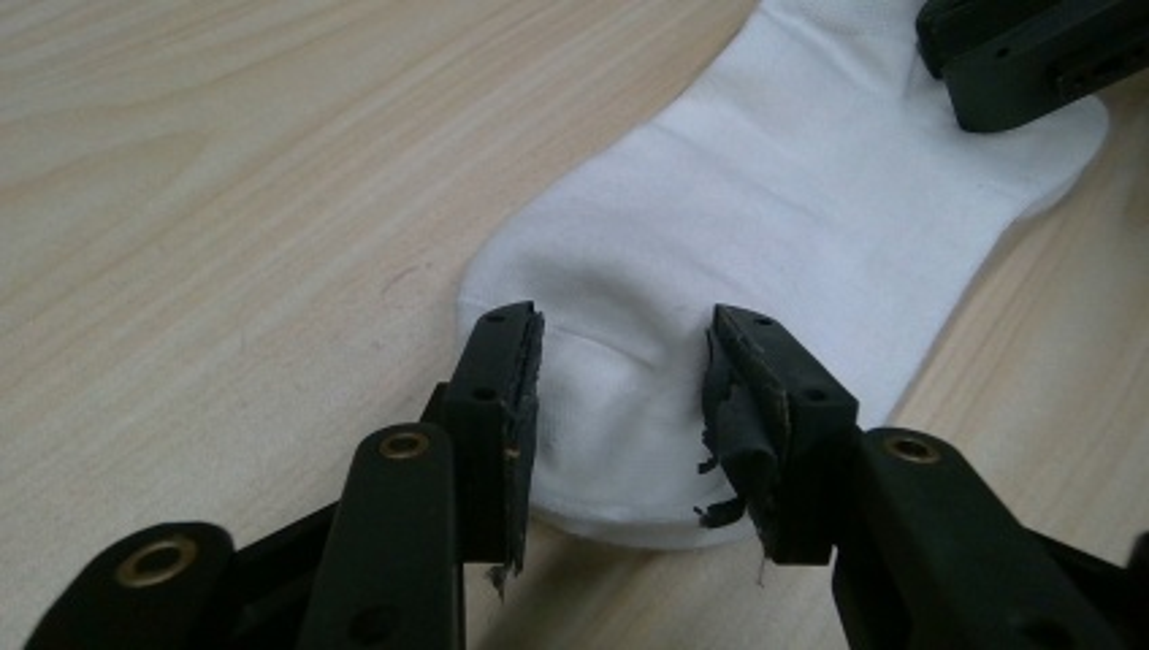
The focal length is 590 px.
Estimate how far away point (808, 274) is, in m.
0.121
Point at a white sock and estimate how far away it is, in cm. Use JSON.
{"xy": [800, 201], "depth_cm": 13.5}
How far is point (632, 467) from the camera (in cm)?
9.3
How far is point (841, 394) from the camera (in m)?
0.070
